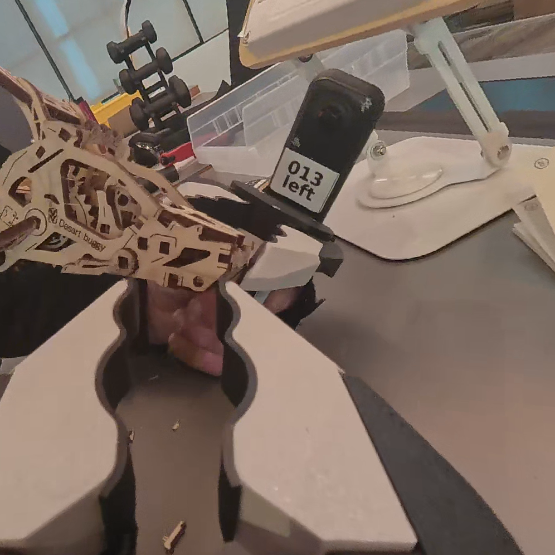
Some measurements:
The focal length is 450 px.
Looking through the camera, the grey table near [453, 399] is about 0.25 m away.
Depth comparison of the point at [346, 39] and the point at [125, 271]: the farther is the point at [346, 39].
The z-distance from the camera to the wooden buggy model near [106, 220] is 0.16 m.
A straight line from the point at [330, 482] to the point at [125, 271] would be 0.10 m long.
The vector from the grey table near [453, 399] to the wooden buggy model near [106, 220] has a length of 0.20 m.
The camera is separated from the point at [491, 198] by 0.40 m.
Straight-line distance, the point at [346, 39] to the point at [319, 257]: 0.22 m.
